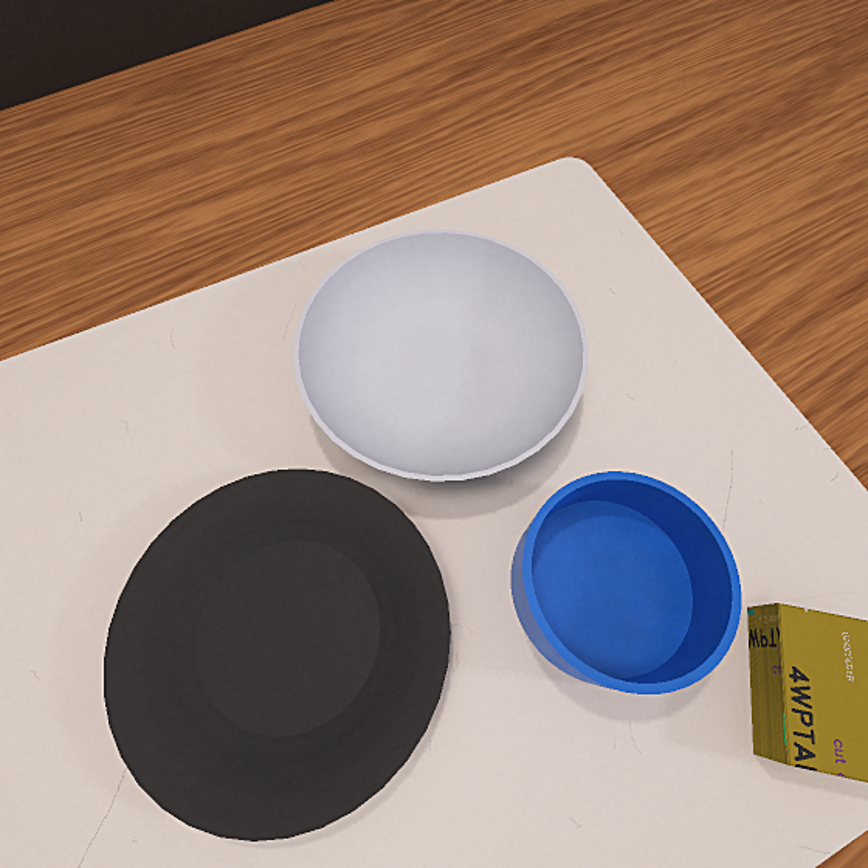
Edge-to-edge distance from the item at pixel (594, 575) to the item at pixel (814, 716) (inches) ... 1 inch
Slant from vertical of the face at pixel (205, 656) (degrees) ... 89 deg
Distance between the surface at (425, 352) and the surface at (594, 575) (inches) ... 7 inches
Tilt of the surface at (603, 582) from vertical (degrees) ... 90 deg
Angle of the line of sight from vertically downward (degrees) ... 23 deg
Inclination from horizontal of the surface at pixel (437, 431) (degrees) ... 5 deg
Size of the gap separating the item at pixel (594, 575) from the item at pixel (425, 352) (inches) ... 1 inch
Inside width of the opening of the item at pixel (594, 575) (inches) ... 4 inches
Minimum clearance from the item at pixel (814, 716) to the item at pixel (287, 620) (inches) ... 6 inches
